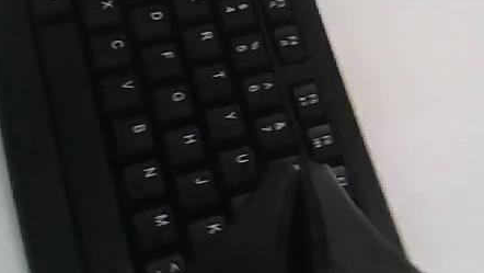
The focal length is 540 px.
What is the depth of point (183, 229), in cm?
21.7
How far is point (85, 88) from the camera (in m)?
0.227
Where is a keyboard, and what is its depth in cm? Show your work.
Position in the image: (151, 58)
Edges: (0, 123), (321, 20)
Apparent size = sqrt((321 - 0)^2 + (123 - 20)^2) = 337 px
True size ≈ 14.5 cm
Depth = focal length * true size / apparent size = 540 * 14.5 / 337 = 23.2 cm
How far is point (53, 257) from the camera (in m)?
0.211
